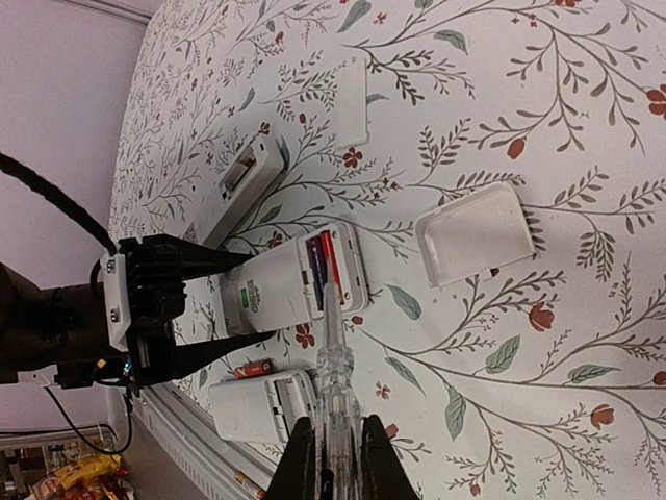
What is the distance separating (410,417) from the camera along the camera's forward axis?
181 millimetres

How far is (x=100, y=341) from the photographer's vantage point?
0.20 m

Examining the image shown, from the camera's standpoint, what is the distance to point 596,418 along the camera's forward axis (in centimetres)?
11.6

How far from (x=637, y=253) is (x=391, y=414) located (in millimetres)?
154

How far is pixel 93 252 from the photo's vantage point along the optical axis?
0.66 metres

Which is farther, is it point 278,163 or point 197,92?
point 197,92

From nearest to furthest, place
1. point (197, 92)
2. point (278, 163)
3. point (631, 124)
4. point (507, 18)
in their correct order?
point (631, 124), point (507, 18), point (278, 163), point (197, 92)

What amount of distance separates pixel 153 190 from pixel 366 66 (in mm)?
375

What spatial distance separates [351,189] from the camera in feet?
0.71

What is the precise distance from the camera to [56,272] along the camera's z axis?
1.988 feet

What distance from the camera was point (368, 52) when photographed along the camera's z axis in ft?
0.69

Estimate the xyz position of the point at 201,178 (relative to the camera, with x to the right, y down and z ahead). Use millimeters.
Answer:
(-141, -73, 354)

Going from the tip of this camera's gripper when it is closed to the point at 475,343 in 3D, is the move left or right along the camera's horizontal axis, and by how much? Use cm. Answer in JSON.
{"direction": "right", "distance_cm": 6.7}

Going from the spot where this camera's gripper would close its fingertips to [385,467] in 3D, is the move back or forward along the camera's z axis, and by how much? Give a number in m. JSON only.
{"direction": "back", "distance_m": 0.031}

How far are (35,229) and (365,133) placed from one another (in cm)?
74.1

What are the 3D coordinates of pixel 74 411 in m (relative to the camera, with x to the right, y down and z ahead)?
(-0.619, 0.389, 0.626)

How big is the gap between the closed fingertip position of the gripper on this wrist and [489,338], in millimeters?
97

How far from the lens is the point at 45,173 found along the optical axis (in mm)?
571

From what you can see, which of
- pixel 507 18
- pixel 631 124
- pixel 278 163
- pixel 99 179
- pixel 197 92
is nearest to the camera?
pixel 631 124

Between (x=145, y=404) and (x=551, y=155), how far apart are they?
588 millimetres

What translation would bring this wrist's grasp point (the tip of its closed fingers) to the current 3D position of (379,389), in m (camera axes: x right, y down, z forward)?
(0.025, 0.030, 0.103)

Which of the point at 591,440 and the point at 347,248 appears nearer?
the point at 591,440

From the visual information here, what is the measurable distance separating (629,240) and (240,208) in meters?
0.26

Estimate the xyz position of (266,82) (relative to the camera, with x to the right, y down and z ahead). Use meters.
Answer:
(-0.060, -0.145, 0.286)

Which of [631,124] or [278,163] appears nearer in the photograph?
[631,124]

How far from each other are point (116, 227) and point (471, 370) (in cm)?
67.8

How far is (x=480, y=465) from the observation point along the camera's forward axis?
15.1cm
